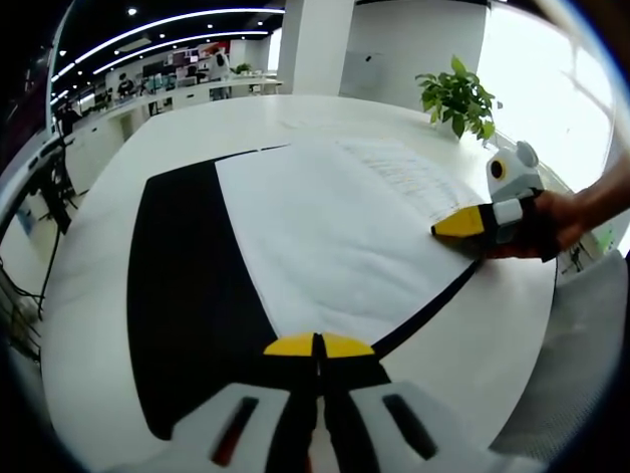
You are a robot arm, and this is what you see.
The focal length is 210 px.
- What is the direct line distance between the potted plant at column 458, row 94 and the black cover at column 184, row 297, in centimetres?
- 101.0cm
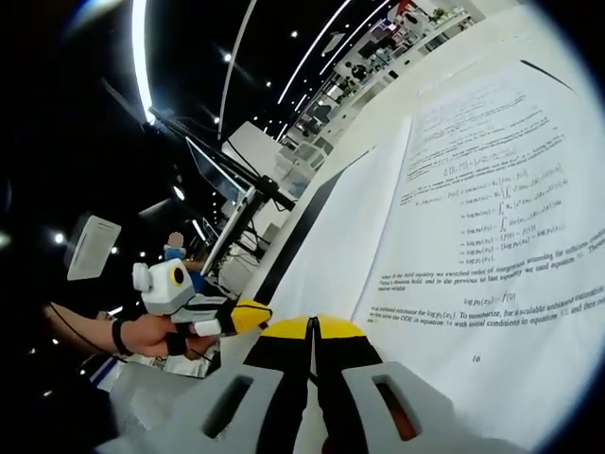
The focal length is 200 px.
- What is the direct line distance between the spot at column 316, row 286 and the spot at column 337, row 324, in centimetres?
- 8.4cm
